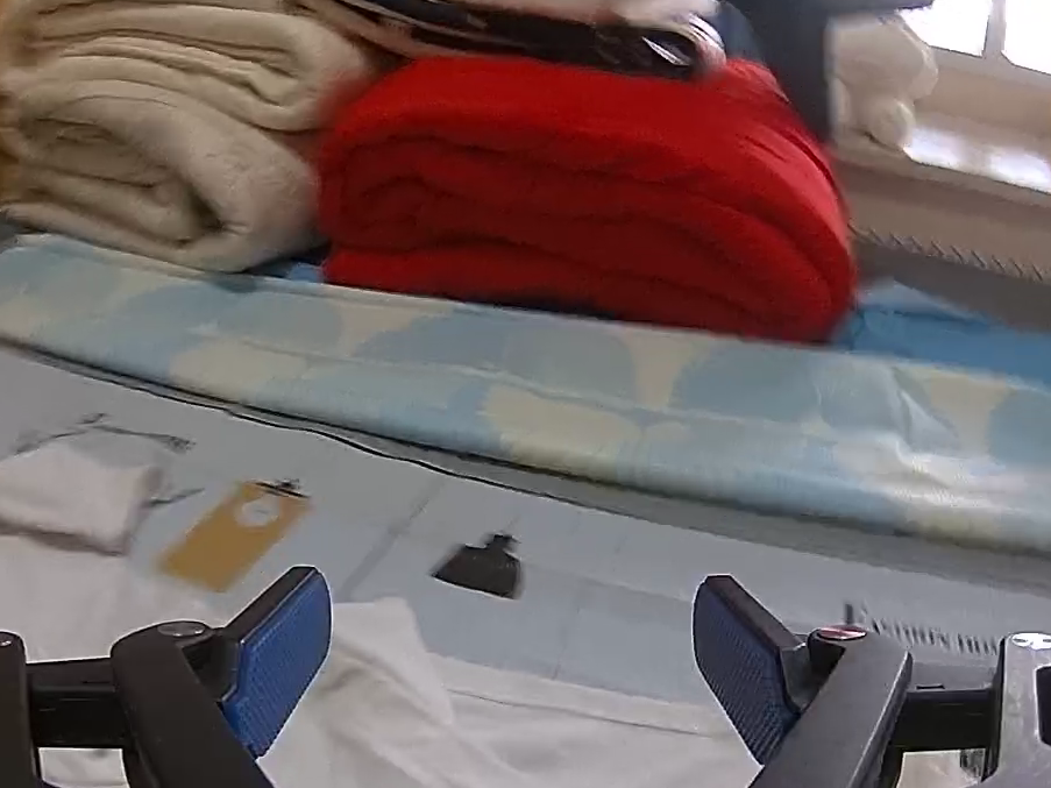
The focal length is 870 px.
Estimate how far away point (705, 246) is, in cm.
82.2
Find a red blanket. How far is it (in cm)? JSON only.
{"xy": [686, 204], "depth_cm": 80.1}
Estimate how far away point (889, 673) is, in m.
0.082
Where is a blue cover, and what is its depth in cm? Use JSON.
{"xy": [931, 451], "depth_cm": 69.4}
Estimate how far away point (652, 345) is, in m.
0.836
